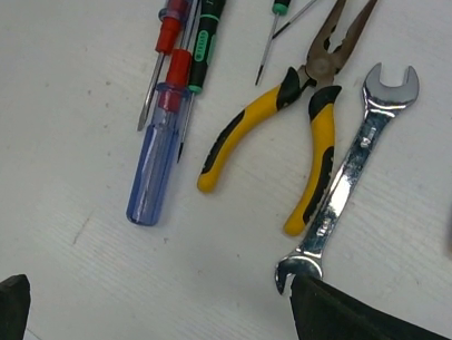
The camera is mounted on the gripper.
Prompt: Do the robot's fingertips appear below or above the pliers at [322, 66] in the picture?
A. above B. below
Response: B.

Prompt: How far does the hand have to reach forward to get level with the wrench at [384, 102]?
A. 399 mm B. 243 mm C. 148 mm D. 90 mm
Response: C.

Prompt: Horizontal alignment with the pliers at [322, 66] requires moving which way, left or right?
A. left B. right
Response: B.

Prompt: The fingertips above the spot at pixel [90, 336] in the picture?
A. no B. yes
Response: B.

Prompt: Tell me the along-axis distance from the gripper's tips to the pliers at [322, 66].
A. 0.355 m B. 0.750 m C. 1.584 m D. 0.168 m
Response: D.

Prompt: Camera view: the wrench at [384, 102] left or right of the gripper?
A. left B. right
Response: B.

